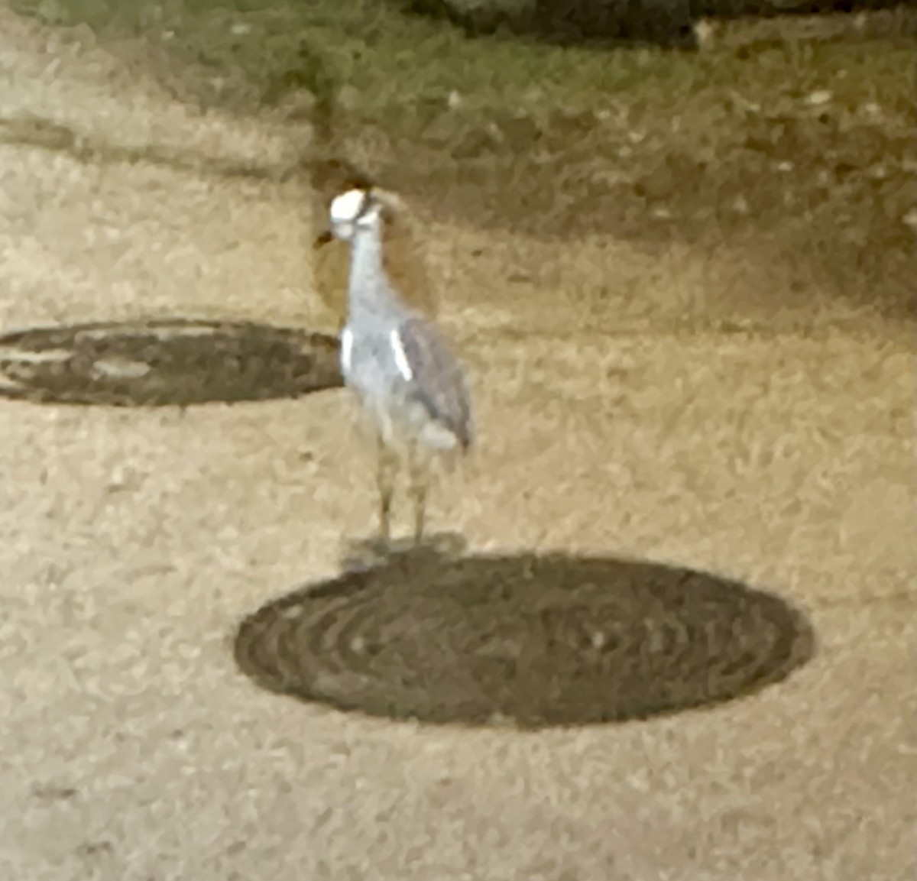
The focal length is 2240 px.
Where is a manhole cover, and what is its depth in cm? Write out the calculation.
Location: (520, 642)
Edge pixels: (235, 642), (808, 638)
Size in pixels = √((808 − 235)² + (642 − 638)²) = 573 px
True size ≈ 67.9 cm
Distance from the camera = focal length × true size ÷ size in pixels = 2240 × 67.9 ÷ 573 = 265.4 cm
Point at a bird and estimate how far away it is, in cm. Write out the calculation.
Location: (397, 361)
Edge pixels: (356, 187), (422, 536)
Size in pixels = √((422 − 356)² + (536 − 187)²) = 355 px
True size ≈ 42.8 cm
Distance from the camera = focal length × true size ÷ size in pixels = 2240 × 42.8 ÷ 355 = 270.1 cm
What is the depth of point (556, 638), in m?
2.65
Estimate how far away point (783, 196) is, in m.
3.21
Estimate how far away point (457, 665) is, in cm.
262.7
